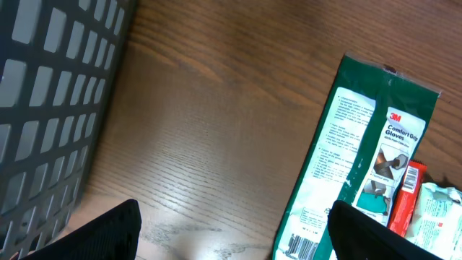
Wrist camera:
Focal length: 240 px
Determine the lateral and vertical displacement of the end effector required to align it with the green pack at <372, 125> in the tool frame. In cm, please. Right 17.4 centimetres; down 5.0 centimetres.
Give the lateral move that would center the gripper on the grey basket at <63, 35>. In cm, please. Left 11.0 centimetres.
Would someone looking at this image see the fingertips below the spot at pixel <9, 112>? Yes.
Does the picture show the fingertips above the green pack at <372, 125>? No.
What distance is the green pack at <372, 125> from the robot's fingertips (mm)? 264 millimetres.
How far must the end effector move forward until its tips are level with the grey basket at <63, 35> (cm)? 9.3 centimetres.
